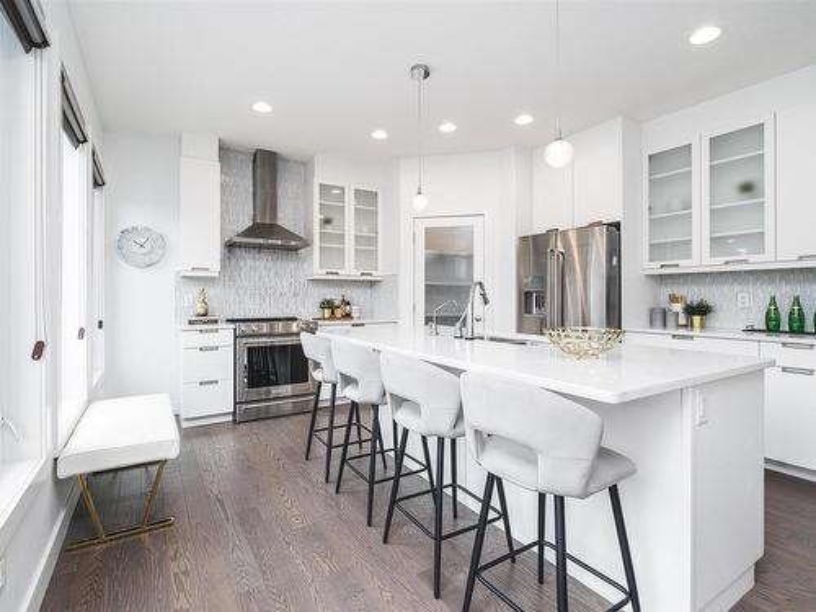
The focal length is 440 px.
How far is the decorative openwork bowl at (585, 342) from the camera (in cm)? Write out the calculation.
Opposite edges: (547, 338), (622, 338)
Actual size ~ 31.2 cm
Size in the image = 622 - 547 = 75 px
Depth = focal length * actual size / size in the image = 440 * 31.2 / 75 = 183.0 cm
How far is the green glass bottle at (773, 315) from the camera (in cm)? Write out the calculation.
Opposite edges: (772, 294), (772, 332)
Actual size ~ 28.1 cm
Size in the image = 332 - 294 = 38 px
Depth = focal length * actual size / size in the image = 440 * 28.1 / 38 = 325.4 cm
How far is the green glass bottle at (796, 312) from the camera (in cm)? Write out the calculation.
Opposite edges: (796, 295), (796, 333)
Actual size ~ 27.8 cm
Size in the image = 333 - 295 = 38 px
Depth = focal length * actual size / size in the image = 440 * 27.8 / 38 = 321.9 cm
